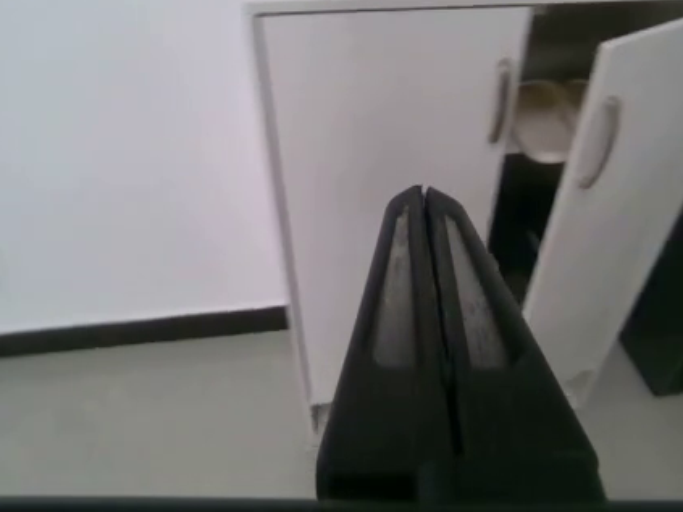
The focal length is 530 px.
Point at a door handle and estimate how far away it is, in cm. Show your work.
Location: (599, 146)
Endpoints: (581, 186), (619, 98)
Span in the image = sqrt((619 - 581)^2 + (186 - 98)^2) = 96 px
True span: about 8.9 cm
Distance = focal length * true span / span in the image = 530 * 8.9 / 96 = 49.1 cm
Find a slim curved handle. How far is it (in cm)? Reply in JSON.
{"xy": [506, 62], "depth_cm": 49.4}
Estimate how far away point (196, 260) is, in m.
0.956
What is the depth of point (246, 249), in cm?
95.6
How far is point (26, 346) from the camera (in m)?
1.025
